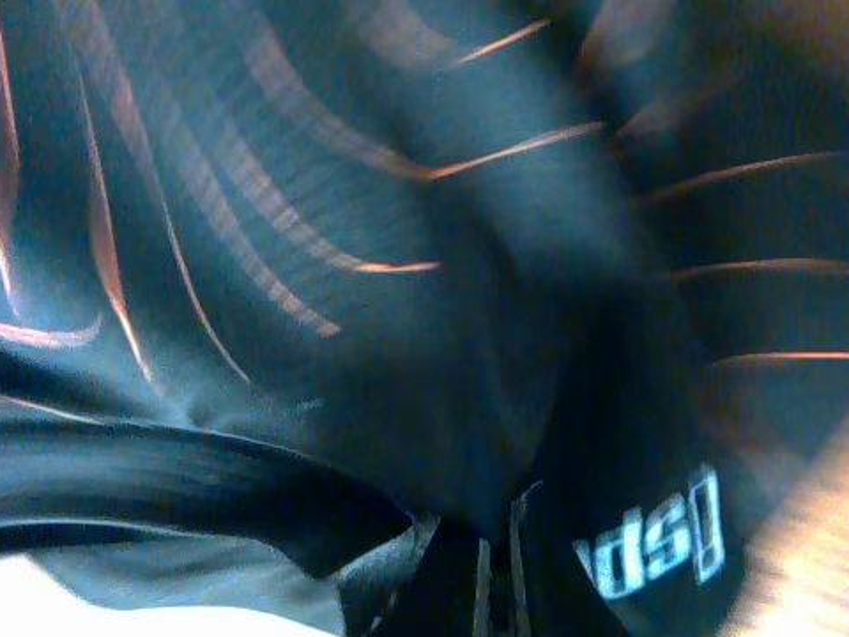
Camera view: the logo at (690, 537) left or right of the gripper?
right
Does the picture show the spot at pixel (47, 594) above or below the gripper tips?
below
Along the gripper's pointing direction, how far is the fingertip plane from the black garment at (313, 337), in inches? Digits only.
1.5
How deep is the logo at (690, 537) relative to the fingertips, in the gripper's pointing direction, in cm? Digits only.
3.6
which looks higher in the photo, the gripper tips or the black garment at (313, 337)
the black garment at (313, 337)
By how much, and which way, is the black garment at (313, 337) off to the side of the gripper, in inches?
left 1.5
